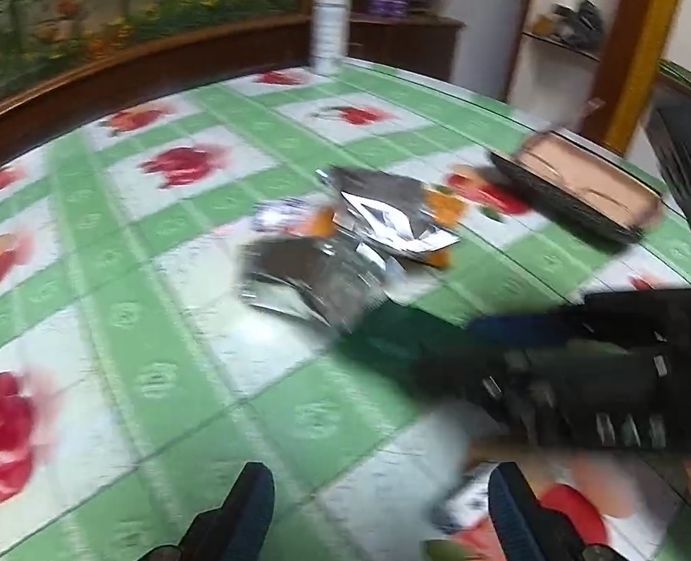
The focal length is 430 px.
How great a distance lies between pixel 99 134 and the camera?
463 mm

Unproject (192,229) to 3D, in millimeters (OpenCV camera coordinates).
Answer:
(-113, -41, 306)

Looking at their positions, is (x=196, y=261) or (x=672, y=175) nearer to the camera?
(x=672, y=175)

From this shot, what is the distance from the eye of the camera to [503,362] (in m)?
0.148

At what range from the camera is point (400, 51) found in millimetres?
1419

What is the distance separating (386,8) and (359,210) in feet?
4.716

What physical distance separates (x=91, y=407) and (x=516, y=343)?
0.222 m

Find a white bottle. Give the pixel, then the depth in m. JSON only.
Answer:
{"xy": [331, 24], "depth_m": 0.561}

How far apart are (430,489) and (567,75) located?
4.755 ft

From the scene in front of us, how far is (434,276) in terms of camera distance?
275 millimetres

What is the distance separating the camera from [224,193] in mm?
345

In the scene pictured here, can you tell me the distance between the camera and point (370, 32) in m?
1.334

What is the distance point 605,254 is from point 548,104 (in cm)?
124.3

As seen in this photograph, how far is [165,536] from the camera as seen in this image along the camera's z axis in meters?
0.149

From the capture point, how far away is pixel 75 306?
248mm

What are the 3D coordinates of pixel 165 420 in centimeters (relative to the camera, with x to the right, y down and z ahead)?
(-9.0, 6.5, 19.2)

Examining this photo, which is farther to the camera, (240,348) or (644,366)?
(240,348)

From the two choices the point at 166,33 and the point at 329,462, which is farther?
the point at 166,33
